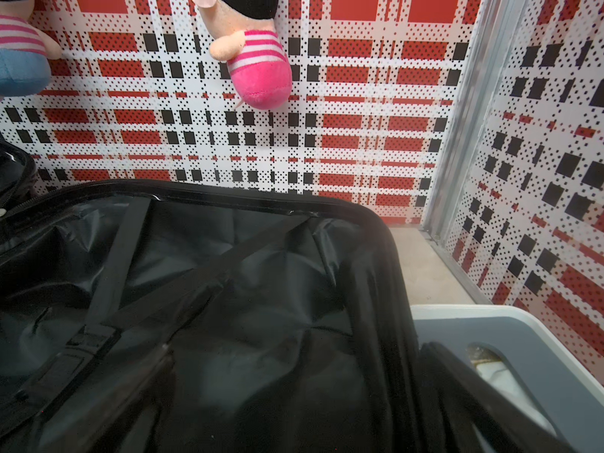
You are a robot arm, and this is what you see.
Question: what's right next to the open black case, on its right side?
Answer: a grey bin with a white rim

Question: Let me know the depth of the box at column 520, row 338.
Answer: About 24.0 centimetres

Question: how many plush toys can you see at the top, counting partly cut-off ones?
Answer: There are two plush toys in view.

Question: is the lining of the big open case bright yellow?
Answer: no, it's black

